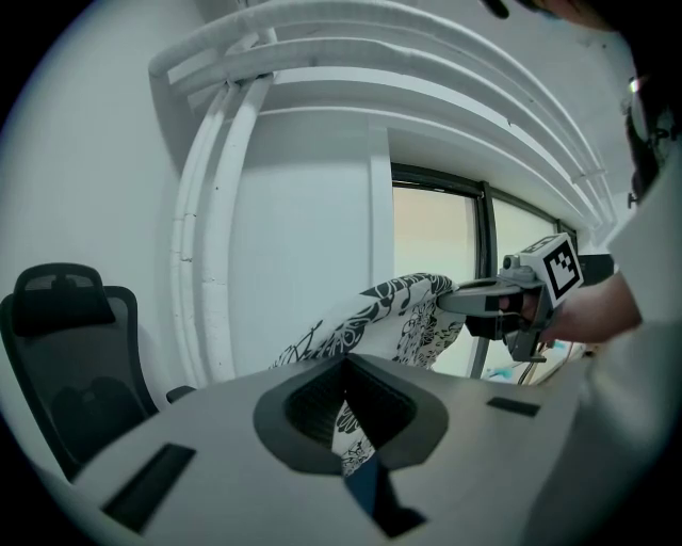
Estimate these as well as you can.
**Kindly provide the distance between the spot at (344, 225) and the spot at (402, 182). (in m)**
0.621 metres

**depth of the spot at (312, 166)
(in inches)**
26.2 inches

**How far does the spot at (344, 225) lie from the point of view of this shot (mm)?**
674 millimetres

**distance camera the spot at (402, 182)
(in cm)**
95.1 centimetres

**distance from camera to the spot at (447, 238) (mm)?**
1027 millimetres

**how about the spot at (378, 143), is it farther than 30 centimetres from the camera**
yes

